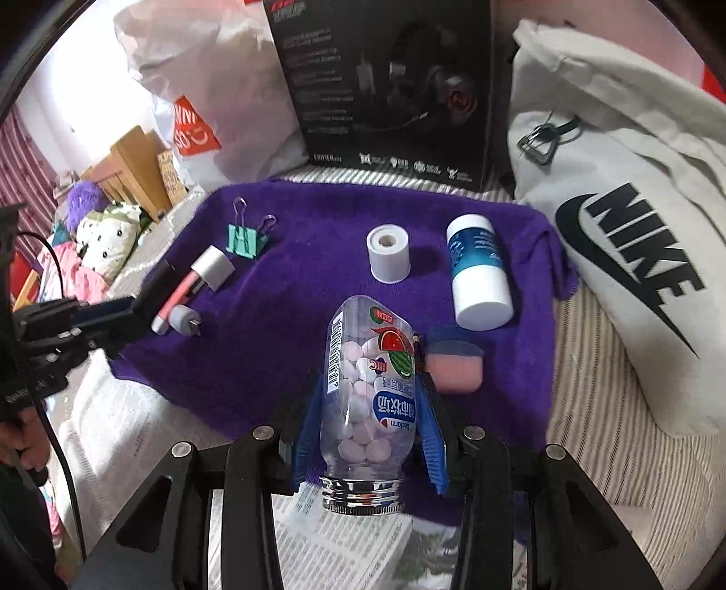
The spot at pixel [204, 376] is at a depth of 183 millimeters.
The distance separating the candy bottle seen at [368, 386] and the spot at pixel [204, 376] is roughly 153 millimeters.
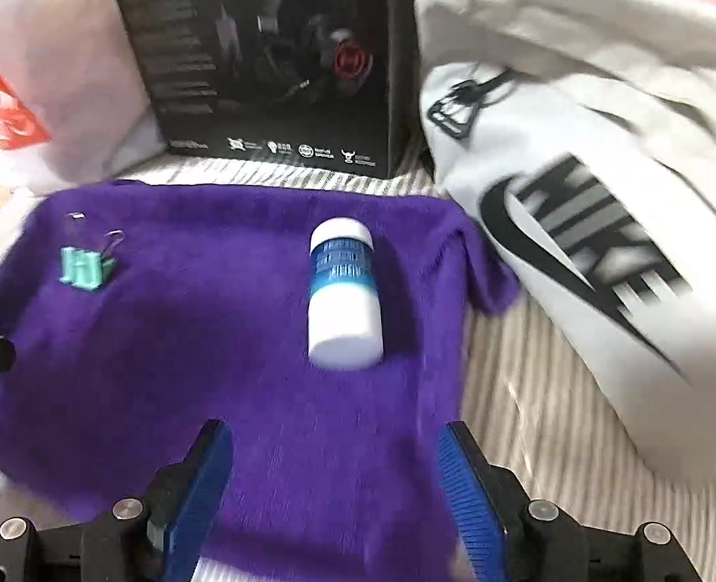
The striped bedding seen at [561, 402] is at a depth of 201 millimeters.
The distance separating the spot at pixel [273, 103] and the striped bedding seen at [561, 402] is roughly 277 millimeters.
